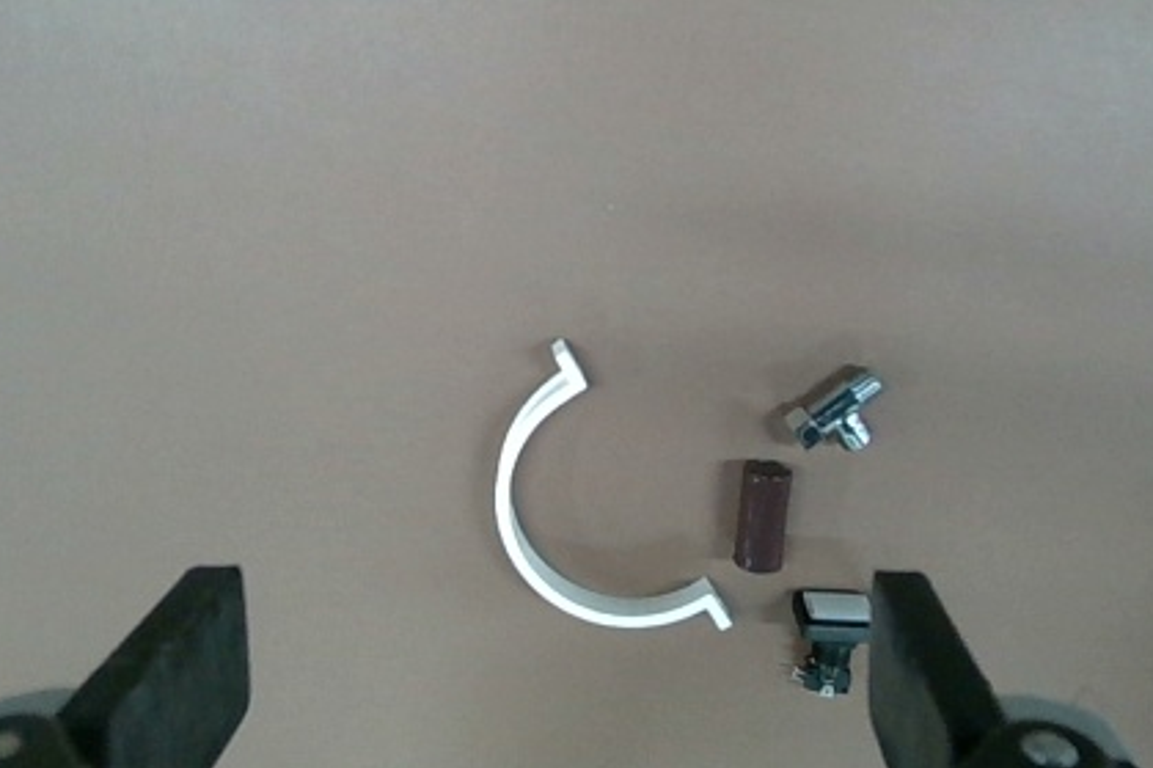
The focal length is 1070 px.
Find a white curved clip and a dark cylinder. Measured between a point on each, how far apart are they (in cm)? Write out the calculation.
White curved clip: at (565, 384), depth: about 61.4 cm
Dark cylinder: at (766, 480), depth: about 62.3 cm
Gap in the image plane: about 13.0 cm
Depth gap = 62.3 - 61.4 = 0.9 cm
Total distance = sqrt(gap in the image plane^2 + depth gap^2) = sqrt(13.0^2 + 0.9^2) = 13.0 cm
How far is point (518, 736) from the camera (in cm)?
66.1
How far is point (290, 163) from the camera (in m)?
0.602
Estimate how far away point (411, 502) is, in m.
0.635
